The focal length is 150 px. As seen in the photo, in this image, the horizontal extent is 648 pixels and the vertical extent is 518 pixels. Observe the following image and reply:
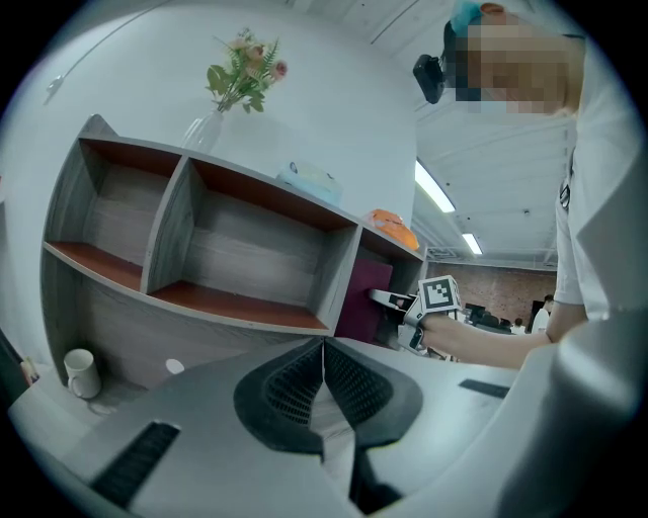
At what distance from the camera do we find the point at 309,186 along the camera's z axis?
25.5 cm

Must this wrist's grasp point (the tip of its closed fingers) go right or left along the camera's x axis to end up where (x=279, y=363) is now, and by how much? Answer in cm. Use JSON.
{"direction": "left", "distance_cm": 3.1}

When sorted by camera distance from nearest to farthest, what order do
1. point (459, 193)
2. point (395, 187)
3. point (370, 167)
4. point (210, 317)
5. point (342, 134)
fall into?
1. point (210, 317)
2. point (342, 134)
3. point (370, 167)
4. point (395, 187)
5. point (459, 193)

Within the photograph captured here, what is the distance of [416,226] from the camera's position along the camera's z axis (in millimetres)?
3366

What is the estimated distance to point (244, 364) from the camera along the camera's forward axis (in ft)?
0.208

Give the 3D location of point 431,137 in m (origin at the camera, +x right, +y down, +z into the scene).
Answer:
(1.254, -1.444, 1.287)

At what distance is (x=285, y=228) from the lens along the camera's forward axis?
34.9 centimetres

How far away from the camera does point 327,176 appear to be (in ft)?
0.929

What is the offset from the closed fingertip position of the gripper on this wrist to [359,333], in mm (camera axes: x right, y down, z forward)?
(82, 137, 256)

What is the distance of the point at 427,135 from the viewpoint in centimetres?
128.7

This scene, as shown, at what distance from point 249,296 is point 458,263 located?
570.6 centimetres

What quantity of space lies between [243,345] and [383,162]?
0.733 m

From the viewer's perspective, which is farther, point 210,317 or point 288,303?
point 288,303

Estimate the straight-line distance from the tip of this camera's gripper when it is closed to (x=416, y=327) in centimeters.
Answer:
24.4

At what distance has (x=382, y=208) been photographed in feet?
1.623

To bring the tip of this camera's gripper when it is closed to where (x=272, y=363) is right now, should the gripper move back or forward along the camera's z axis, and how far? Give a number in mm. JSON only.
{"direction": "back", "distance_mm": 42}

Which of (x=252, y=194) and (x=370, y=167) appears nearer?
(x=252, y=194)

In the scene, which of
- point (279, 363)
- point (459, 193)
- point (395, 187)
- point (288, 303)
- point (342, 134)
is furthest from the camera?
point (459, 193)

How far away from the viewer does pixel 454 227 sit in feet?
9.043

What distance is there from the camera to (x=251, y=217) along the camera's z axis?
0.314 meters

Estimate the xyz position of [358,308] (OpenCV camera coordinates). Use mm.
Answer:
(83, 120, 362)

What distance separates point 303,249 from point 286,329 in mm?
198

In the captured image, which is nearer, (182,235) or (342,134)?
(182,235)

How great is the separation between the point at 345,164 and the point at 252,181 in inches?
12.78

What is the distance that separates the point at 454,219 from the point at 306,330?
373.6 centimetres

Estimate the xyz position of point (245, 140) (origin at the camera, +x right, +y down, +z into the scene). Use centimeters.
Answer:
(-19.3, -29.2, 29.1)

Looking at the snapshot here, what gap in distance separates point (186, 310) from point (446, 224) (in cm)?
398.6
